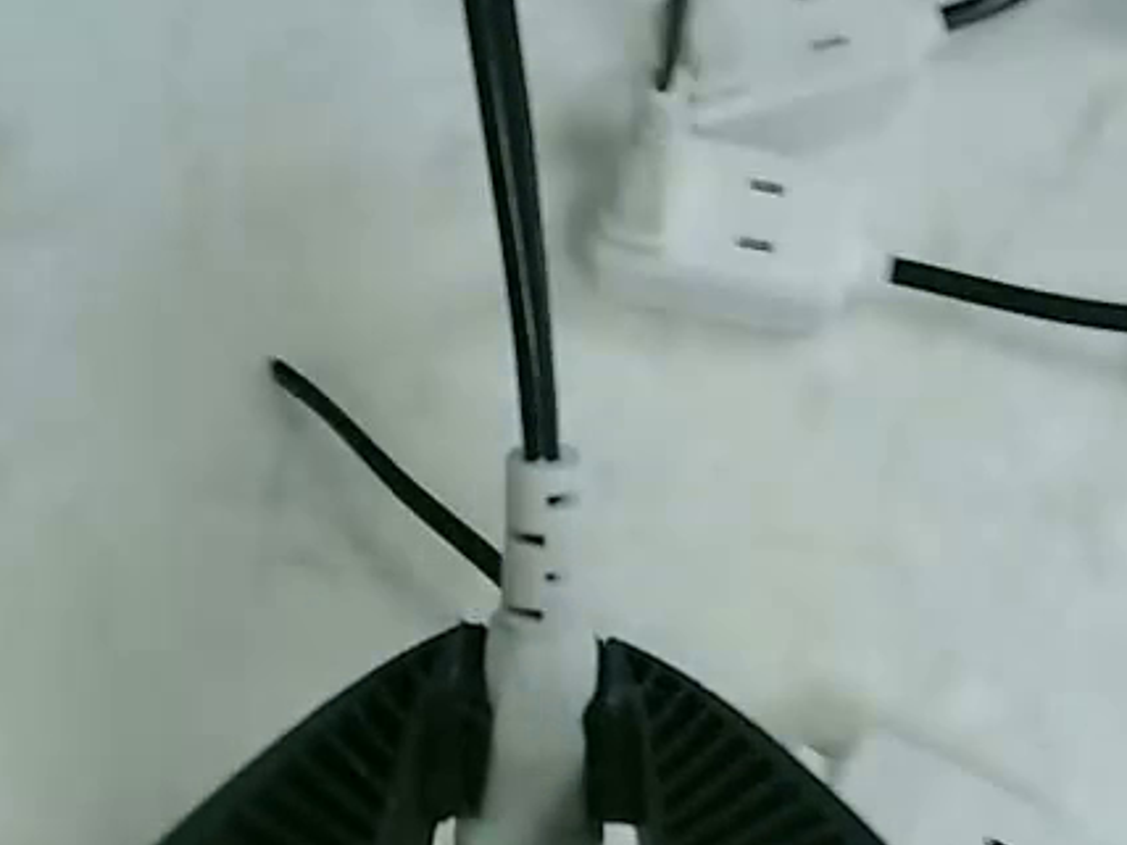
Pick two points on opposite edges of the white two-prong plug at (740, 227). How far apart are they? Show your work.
Real span ≈ 5.4 cm
Edges: (619, 183), (871, 275)
Apparent span = √((871 − 619)² + (275 − 183)²) = 268 px
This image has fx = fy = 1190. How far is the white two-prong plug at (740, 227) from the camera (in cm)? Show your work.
Distance = focal length × real span ÷ apparent span = 1190 × 5.4 ÷ 268 = 24.0 cm
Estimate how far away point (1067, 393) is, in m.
0.23
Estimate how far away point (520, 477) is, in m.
0.12
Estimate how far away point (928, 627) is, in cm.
22.0
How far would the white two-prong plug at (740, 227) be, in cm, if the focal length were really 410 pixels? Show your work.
Distance = focal length × real span ÷ apparent span = 410 × 5.4 ÷ 268 = 8.3 cm
